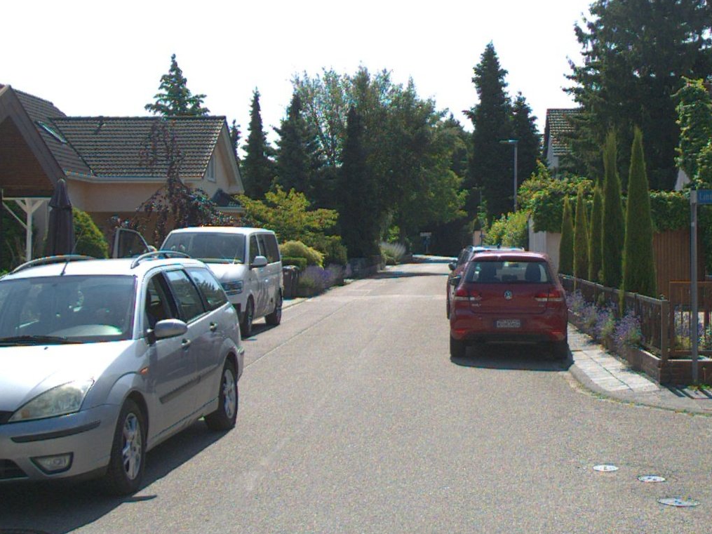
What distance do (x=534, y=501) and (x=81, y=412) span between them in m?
2.89

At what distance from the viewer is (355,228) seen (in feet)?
204

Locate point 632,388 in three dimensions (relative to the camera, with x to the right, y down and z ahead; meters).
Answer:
(3.12, 1.31, 12.64)

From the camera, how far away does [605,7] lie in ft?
171

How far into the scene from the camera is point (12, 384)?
750cm

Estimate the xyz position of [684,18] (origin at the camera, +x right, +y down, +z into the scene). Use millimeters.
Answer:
(15267, -11001, 51386)

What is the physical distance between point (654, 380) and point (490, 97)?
55602 mm

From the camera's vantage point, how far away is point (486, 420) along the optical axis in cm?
1035

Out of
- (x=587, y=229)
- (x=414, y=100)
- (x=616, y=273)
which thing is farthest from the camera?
(x=414, y=100)

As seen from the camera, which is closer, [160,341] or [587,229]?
[160,341]

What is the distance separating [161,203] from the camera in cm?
4381

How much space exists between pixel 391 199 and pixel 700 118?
39.5 m

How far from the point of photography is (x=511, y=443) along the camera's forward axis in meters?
9.06

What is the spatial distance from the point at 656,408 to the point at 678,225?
1665 centimetres

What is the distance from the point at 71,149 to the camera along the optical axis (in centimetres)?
4535

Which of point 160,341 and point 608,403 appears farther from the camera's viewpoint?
point 608,403

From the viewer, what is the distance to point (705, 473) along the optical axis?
7777 mm

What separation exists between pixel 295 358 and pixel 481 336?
8.91ft

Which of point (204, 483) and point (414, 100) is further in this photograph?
point (414, 100)

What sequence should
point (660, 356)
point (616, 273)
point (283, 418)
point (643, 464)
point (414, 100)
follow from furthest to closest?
point (414, 100) > point (616, 273) > point (660, 356) > point (283, 418) > point (643, 464)

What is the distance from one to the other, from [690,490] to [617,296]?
9.52 m

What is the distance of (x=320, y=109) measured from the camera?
215 ft

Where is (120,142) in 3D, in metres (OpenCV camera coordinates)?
(-9.32, -4.73, 45.94)
